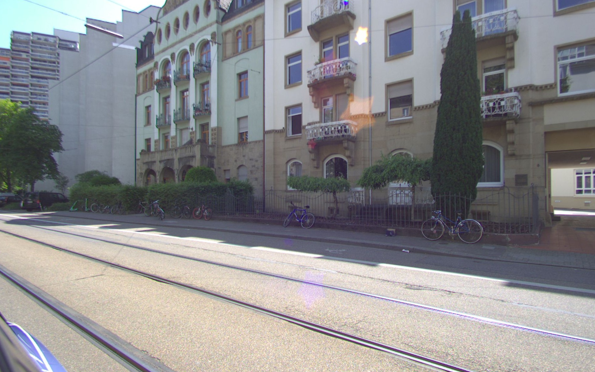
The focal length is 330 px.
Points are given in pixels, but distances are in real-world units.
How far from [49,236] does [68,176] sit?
172 ft

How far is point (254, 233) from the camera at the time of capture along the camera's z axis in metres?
12.4

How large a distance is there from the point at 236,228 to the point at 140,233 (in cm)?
372

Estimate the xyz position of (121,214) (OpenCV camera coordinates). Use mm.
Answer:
(-13034, 2044, 24143)

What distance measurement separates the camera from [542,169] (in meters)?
13.4

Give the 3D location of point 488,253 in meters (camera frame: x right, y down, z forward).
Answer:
(4.99, 1.71, 8.51)

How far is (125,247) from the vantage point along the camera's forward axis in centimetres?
919

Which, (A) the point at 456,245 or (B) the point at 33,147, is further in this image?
(B) the point at 33,147

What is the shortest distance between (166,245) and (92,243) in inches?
91.7

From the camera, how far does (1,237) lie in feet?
37.9

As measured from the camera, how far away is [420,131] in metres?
16.8

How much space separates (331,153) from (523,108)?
378 inches

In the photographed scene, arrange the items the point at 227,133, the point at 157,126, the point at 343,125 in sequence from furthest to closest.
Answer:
the point at 157,126, the point at 227,133, the point at 343,125

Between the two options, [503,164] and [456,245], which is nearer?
[456,245]

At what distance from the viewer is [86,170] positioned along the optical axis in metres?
45.1

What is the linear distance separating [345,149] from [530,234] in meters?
10.6

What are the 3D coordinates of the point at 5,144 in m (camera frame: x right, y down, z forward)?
(-36.43, -5.05, 40.54)

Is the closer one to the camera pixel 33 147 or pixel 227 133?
pixel 227 133

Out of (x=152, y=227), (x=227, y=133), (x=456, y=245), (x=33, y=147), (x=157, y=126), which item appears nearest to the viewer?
(x=456, y=245)

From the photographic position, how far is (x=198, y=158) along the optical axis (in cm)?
2531

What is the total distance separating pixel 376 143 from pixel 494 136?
5824mm

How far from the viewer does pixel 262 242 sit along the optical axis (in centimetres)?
1040

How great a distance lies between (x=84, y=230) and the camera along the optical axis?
46.5 feet
